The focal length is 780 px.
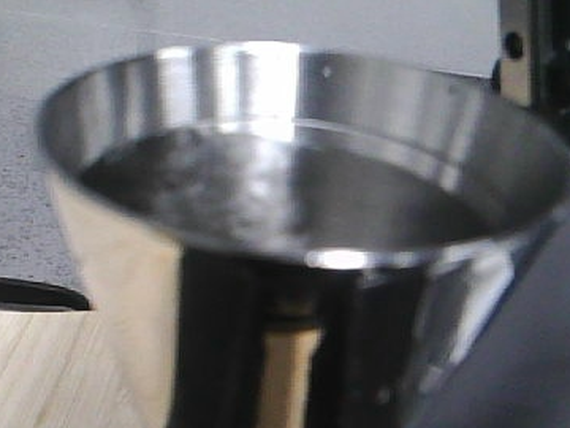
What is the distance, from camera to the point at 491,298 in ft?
0.237

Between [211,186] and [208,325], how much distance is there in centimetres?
5.0

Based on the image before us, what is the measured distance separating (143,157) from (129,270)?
0.044 m

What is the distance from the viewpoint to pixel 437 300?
6.6cm

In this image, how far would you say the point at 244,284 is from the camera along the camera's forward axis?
0.201ft

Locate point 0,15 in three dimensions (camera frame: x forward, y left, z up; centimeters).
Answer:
(70.2, 25.5, 17.8)

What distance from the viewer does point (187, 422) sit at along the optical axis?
7.2 centimetres

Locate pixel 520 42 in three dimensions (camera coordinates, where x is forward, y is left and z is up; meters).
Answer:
(0.127, -0.037, 0.027)

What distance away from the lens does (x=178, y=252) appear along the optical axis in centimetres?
6.2

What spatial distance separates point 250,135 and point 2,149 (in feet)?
1.243

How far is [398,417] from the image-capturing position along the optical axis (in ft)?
0.239

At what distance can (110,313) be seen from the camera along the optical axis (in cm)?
7.5

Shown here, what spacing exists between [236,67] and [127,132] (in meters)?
0.019

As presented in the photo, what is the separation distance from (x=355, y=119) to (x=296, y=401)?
59mm

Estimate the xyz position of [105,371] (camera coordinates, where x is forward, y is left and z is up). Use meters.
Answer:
(0.267, 0.062, -0.054)

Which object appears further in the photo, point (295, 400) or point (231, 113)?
point (231, 113)

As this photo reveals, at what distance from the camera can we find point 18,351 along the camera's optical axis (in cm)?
27.1

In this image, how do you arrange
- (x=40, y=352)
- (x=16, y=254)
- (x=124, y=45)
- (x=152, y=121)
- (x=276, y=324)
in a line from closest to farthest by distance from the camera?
1. (x=276, y=324)
2. (x=152, y=121)
3. (x=40, y=352)
4. (x=16, y=254)
5. (x=124, y=45)

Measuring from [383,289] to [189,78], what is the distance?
0.060 m

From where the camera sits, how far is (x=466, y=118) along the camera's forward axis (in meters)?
0.111

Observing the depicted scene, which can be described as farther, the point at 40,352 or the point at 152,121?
the point at 40,352

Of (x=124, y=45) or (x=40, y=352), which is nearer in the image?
(x=40, y=352)

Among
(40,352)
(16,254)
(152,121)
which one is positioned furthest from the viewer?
(16,254)
